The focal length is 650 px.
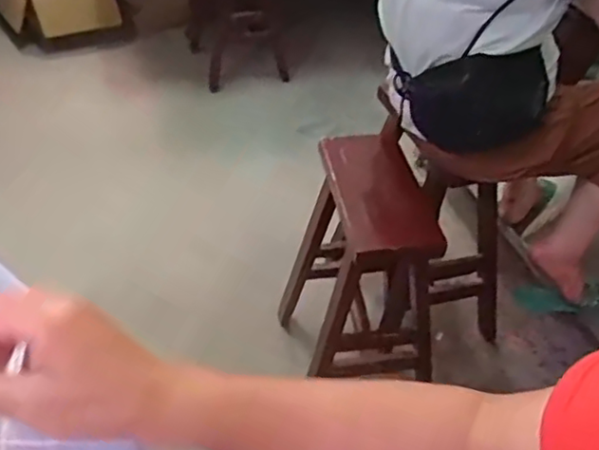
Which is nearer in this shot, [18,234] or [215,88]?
[18,234]

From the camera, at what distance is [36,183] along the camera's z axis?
171.1cm

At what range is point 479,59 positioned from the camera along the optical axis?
102.7 cm

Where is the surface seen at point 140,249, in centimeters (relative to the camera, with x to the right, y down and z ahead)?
(-41.7, 6.5, 175.0)

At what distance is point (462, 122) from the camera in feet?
3.619

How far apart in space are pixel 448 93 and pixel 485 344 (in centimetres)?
81.4

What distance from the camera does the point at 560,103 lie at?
1.094 m

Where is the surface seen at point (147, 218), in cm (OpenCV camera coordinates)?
(-40.2, -1.6, 176.1)

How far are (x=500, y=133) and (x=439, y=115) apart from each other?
112 millimetres

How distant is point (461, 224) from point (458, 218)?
0.023m

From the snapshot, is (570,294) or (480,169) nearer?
(480,169)

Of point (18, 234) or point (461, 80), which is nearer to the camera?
point (461, 80)

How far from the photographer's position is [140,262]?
5.754 ft

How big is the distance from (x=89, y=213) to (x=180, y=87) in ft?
4.078

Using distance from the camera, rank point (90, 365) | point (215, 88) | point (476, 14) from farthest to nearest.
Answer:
point (215, 88), point (476, 14), point (90, 365)

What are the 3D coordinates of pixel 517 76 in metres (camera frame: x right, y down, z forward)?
(0.360, -0.245, 1.058)

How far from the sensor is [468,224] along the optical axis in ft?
6.410

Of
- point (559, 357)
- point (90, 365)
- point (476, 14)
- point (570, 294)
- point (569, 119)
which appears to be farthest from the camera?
point (559, 357)

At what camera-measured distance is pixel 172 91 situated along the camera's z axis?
9.271 ft

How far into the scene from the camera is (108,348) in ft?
1.203

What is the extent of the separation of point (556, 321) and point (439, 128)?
747 mm

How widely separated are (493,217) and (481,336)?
317mm

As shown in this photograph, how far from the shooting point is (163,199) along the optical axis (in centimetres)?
176.8
